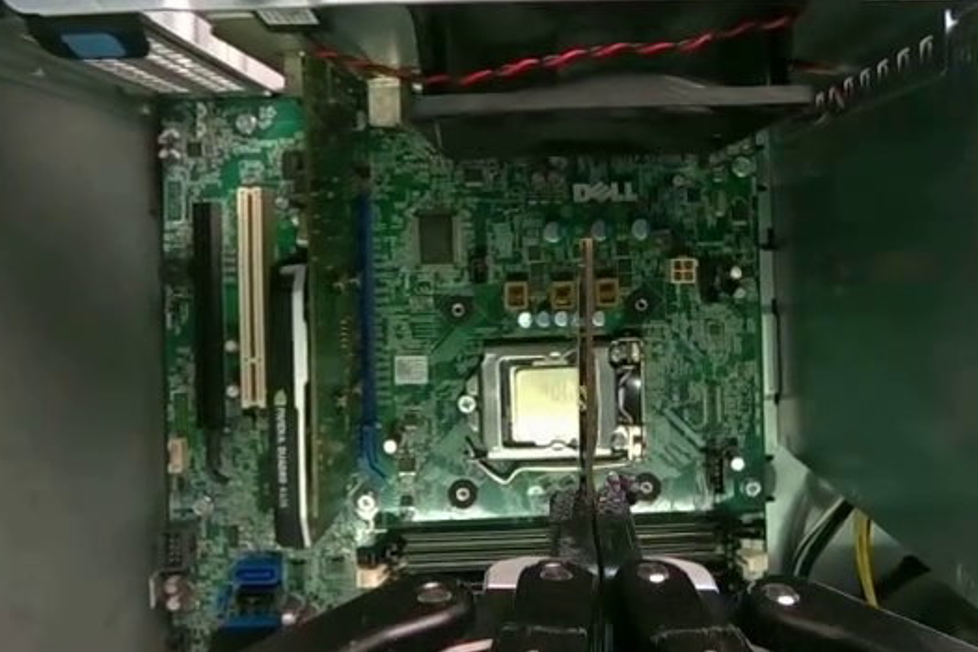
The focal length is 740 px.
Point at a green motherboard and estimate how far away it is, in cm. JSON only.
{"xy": [423, 408], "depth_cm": 30.1}
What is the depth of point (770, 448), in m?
0.314
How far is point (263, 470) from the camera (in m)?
0.298
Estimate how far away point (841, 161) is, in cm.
24.2
